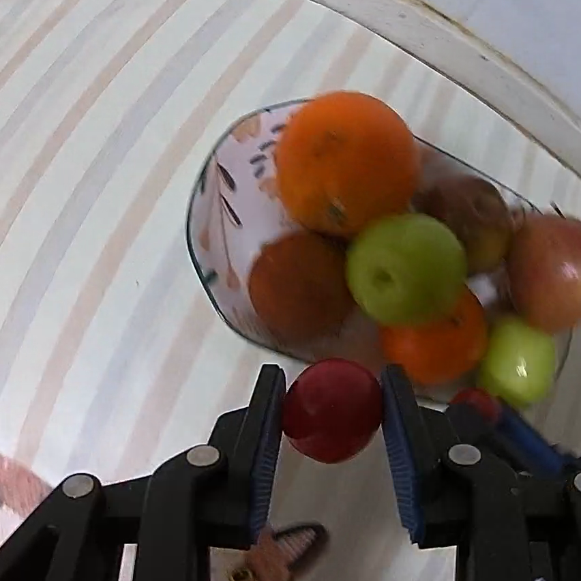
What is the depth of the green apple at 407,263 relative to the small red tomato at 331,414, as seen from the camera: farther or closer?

farther

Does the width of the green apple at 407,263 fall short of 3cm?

no

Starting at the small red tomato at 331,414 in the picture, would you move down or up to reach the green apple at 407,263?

up

